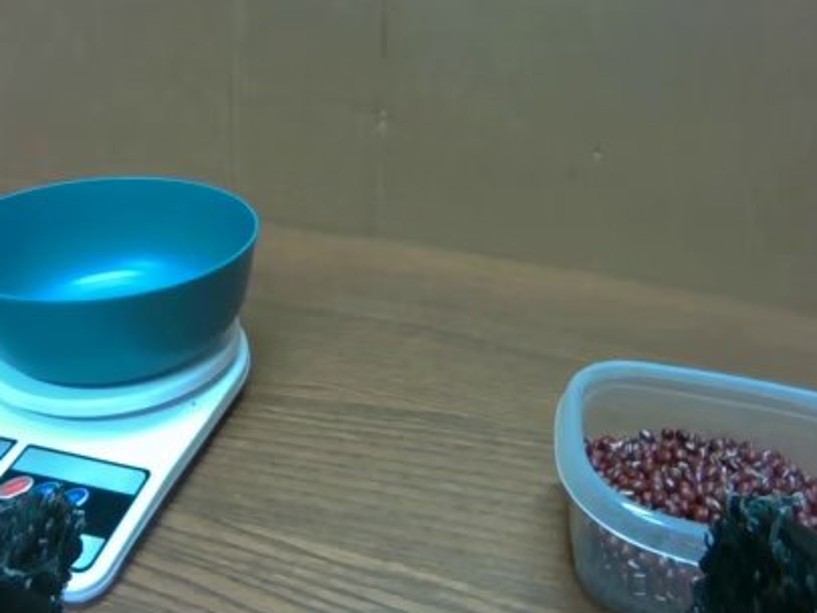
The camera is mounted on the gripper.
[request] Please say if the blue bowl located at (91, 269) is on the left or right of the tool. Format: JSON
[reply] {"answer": "left"}
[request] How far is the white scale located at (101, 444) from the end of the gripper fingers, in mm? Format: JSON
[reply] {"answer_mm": 278}
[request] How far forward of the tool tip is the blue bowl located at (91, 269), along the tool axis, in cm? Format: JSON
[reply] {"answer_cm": 32.2}
